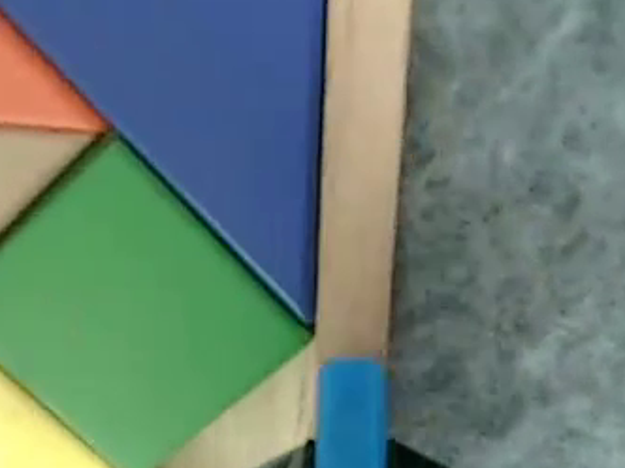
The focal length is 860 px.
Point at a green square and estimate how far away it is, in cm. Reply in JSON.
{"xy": [125, 324], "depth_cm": 11.3}
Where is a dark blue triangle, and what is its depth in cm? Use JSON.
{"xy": [181, 68], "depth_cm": 9.9}
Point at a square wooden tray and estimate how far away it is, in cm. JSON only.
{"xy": [366, 179], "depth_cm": 10.6}
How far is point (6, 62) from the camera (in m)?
0.10
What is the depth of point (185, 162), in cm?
10.4
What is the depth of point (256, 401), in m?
0.12
